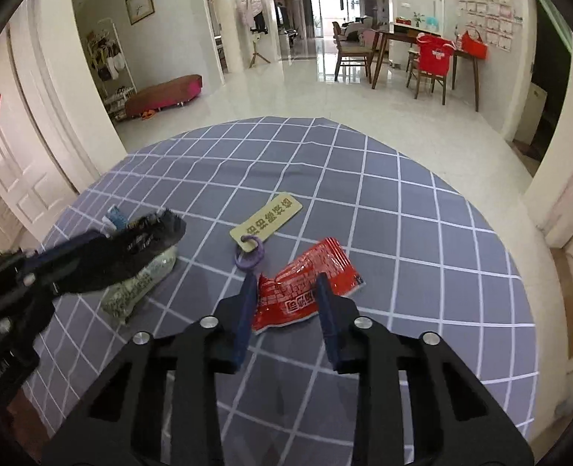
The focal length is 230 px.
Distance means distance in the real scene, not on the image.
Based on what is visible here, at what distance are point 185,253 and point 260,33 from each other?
4269mm

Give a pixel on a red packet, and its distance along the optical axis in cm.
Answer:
(334, 265), 13.4 cm

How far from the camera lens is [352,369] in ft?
0.217

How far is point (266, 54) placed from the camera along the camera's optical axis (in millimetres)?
3101

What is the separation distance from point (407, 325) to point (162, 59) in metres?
3.363

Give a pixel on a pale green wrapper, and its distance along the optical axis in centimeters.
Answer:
[140,284], 13.6 centimeters

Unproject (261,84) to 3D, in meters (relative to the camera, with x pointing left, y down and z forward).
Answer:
(0.326, -1.865, 2.452)

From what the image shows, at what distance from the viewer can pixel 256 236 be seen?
15.5 cm

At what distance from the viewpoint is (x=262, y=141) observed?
23.5 centimetres

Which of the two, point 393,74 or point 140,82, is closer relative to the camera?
point 140,82

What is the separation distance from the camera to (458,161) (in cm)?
122.1

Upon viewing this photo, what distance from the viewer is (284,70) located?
278.8 centimetres

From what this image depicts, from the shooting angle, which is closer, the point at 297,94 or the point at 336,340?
the point at 336,340

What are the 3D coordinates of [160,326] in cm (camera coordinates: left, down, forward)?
(8.2, 6.2, 12.5)

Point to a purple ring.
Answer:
(259, 256)

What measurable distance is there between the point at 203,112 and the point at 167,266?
8.077 feet

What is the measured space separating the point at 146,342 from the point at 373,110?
2169mm

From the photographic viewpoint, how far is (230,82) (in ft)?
9.002

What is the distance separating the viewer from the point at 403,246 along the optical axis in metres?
0.139

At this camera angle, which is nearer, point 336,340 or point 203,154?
point 336,340
